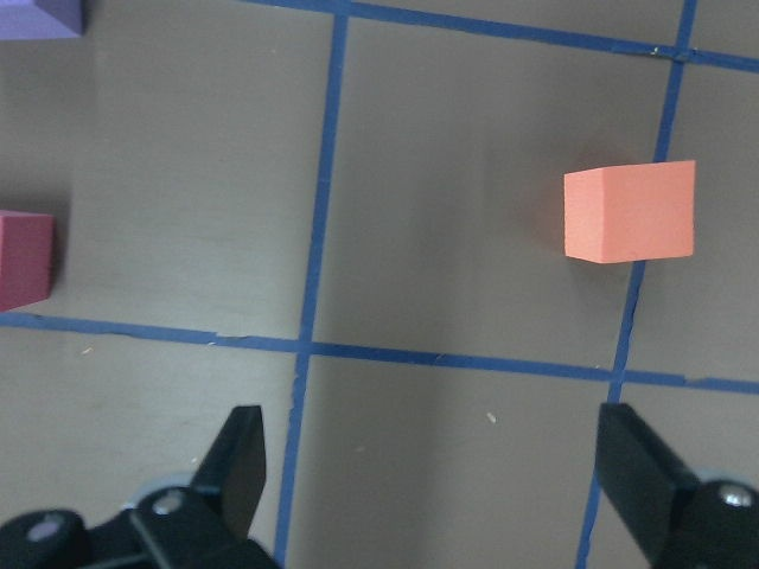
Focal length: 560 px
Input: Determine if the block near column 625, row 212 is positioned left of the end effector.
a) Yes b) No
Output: b
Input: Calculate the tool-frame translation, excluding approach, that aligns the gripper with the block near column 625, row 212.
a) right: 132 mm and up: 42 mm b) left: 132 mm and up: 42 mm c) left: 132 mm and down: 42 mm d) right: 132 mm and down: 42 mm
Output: a
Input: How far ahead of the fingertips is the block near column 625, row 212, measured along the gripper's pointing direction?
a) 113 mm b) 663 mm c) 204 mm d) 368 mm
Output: c
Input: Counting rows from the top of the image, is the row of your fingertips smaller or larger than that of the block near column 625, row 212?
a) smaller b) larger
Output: b
